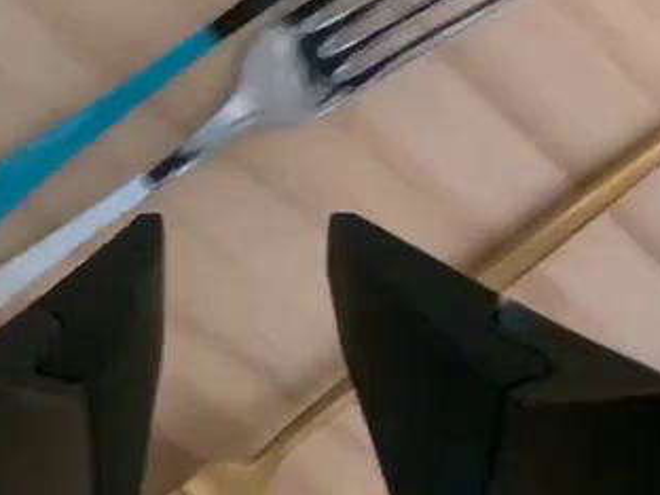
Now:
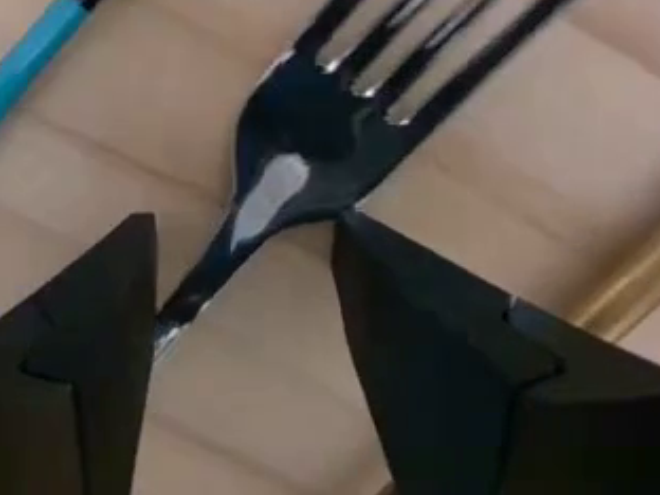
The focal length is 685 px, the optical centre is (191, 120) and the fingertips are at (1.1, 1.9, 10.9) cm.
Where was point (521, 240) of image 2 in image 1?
[439, 228]
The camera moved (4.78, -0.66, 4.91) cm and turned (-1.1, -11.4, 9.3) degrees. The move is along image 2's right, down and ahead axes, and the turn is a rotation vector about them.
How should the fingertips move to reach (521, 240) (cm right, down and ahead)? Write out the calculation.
In image 1: (439, 228)
Lens distortion: small
Without the rotation = (439, 228) rotated by (1.1, 11.4, -9.3) degrees = (621, 168)
Shift in x = 621 − 521 = 100 px
Pixels from centre = 621 − 191 = 430 px
Depth = (focal length × move right − pixels from centre × move ahead) ÷ shift = (685 × 4.78 − 430 × 4.91) ÷ 100 = (3274.3 − 2111.3) ÷ 100 = 1163 ÷ 100 = 11.6 cm
Right of the camera = (x − centre x) × depth ÷ focal length = (521 − 191) × 11.6 ÷ 685 = 5.6 cm
Down from the camera = (y − centre y) × depth ÷ focal length = (240 − 120) × 11.6 ÷ 685 = 2.0 cm
Offset = (right, down, depth) − fingertips = (5.6, 2.0, 11.6) − (1.1, 1.9, 10.9) = (4.5, 0.1, 0.7) cm
Would closing now pinch that exact spot? maybe
